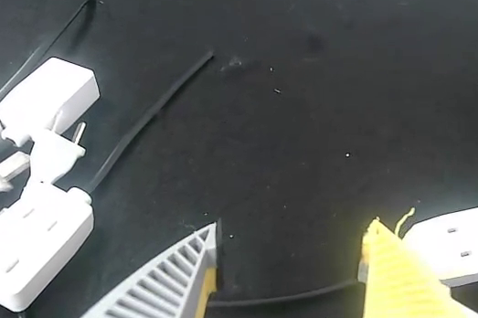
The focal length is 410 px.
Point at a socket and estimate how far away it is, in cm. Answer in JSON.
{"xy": [468, 245], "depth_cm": 18.6}
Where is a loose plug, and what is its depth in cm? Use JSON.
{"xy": [55, 156], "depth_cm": 20.5}
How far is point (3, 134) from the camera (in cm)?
21.1
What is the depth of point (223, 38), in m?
0.291
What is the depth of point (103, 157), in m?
0.222
